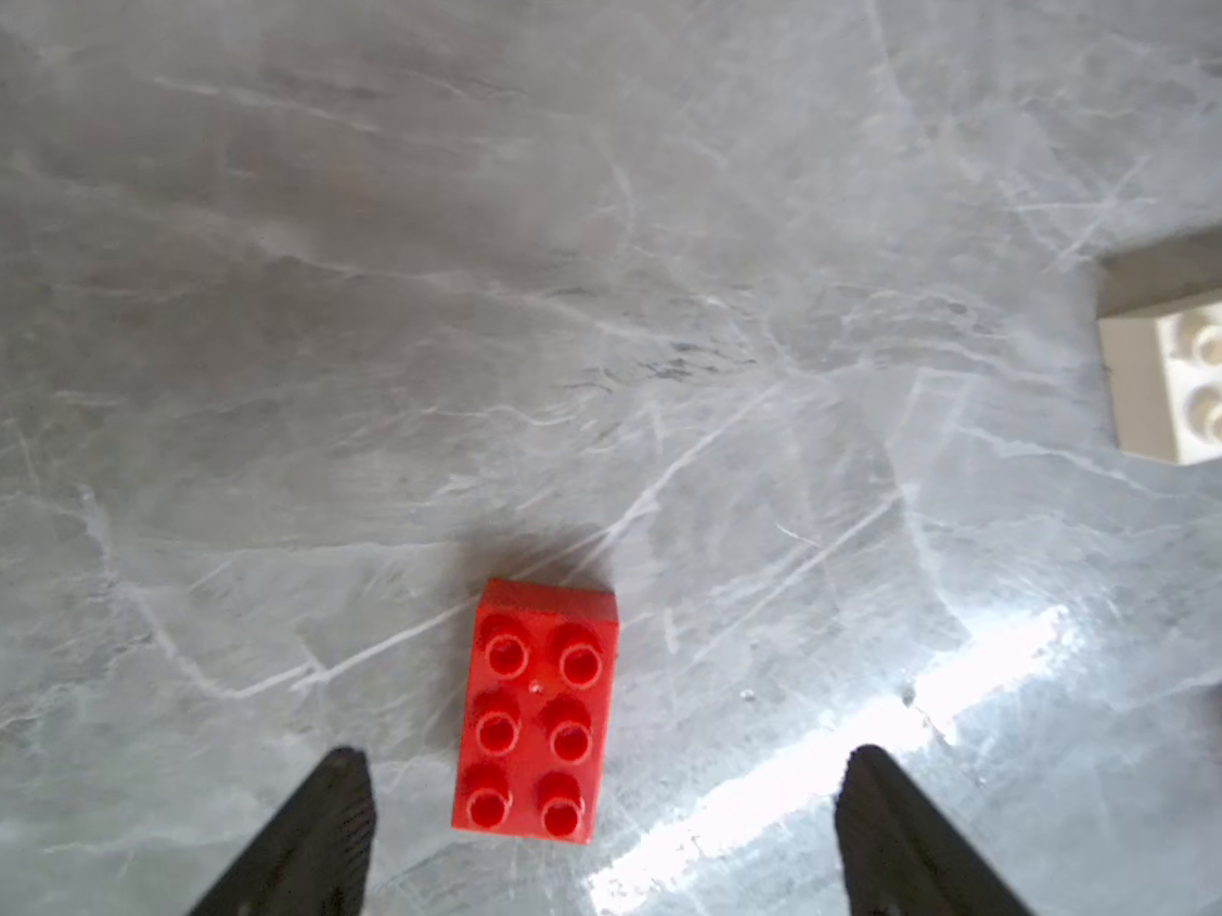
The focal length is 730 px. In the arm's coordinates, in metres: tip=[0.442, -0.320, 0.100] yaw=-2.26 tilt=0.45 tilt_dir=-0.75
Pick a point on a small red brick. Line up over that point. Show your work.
Small red brick: pixel (536, 711)
Spot straight below the gripper: (591, 619)
Gap right in the image ≈ -0.013 m
Gap up in the image ≈ -0.019 m
Image right, in the arm's axes = (cos(yaw), sin(yaw)) = (cos(-2.26), sin(-2.26)) = (-0.636, -0.772)
Image up, in the arm's axes = (-sin(yaw), cos(yaw)) = (0.772, -0.636)
Move = gap right * image right + gap up * image up = -0.013 * (-0.636, -0.772) + (-0.019) * (0.772, -0.636) = (-0.006, 0.022) m
Target = tip + move = (0.442, -0.320) + (-0.006, 0.022) = (0.436, -0.298) m
Distance to move = sqrt((-0.006)^2 + 0.022^2) = 0.023 m
Lined up before moving (within 0.02 m)? 0.023 >= 0.02, so no
